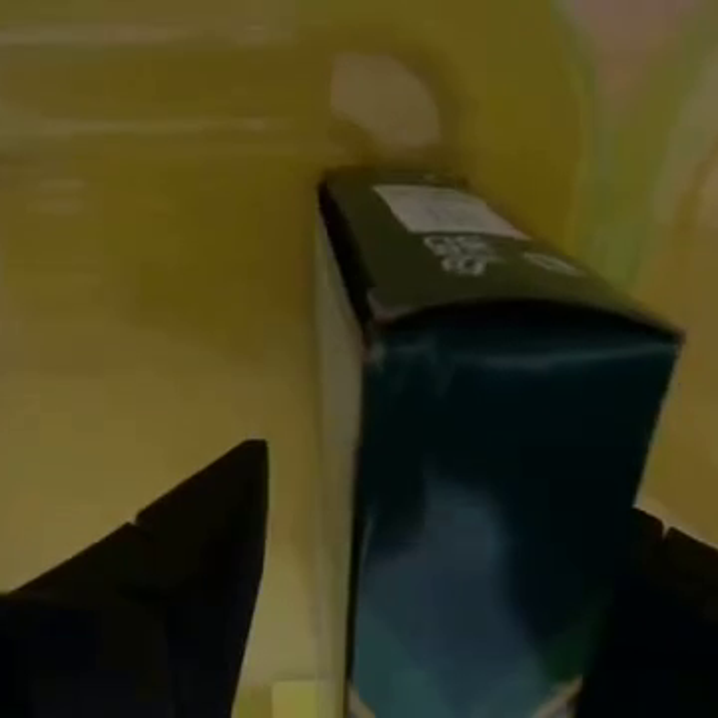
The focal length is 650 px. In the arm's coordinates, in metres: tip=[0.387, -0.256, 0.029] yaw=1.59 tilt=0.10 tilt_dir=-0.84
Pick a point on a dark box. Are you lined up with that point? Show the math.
Dark box: pixel (497, 401)
Spot straight below the gripper: (391, 477)
Gap right in the picture ≈ 0.009 m
Gap up in the picture ≈ 0.035 m
Picture right, in the arm's axes = (cos(yaw), sin(yaw)) = (cos(1.59), sin(1.59)) = (-0.019, 1.000)
Picture up, in the arm's axes = (-sin(yaw), cos(yaw)) = (-1.000, -0.019)
Move = gap right × picture right + gap up × picture up = 0.009 × (-0.019, 1.000) + 0.035 × (-1.000, -0.019) = (-0.035, 0.008) m
Target = tip + move = (0.387, -0.256) + (-0.035, 0.008) = (0.352, -0.248) m
Length of the move = √((-0.035)² + 0.008²) = 0.036 m
Lined up (within 0.02 m)? 0.036 ≥ 0.02, so no
